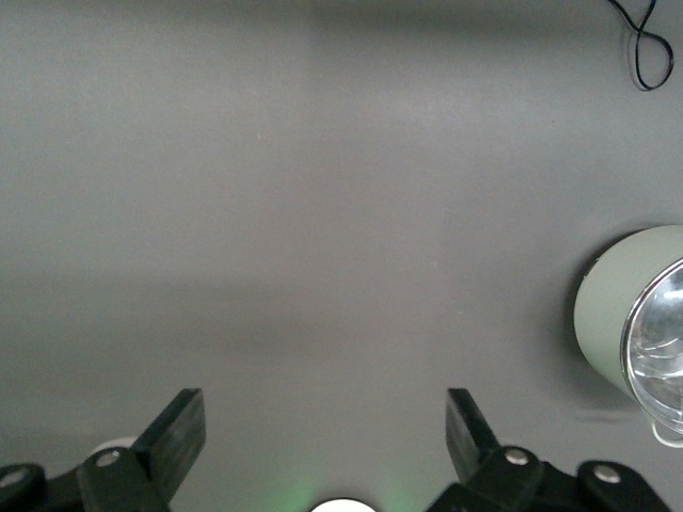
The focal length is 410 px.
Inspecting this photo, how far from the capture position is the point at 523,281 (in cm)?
61.2

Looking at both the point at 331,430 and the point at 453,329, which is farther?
the point at 331,430

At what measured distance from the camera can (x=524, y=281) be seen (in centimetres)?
61.2

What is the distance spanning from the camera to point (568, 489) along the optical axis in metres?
0.099

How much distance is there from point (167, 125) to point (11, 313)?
1.304 ft

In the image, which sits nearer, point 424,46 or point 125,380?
point 424,46

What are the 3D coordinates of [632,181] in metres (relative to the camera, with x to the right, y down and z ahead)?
(0.407, -0.107, 0.578)

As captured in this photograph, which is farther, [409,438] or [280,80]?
[409,438]

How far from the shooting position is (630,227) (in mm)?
591

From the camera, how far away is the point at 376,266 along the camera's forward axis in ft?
2.017

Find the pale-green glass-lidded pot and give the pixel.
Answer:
(630, 316)

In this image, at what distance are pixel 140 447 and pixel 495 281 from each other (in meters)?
0.573

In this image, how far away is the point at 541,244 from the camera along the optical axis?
0.600 metres

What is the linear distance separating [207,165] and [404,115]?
28.9 centimetres

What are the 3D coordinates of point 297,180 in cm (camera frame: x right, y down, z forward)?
(-6.8, -11.0, 59.4)

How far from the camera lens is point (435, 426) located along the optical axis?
66.5 cm

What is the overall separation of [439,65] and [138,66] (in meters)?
0.415

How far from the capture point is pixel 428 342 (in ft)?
2.089
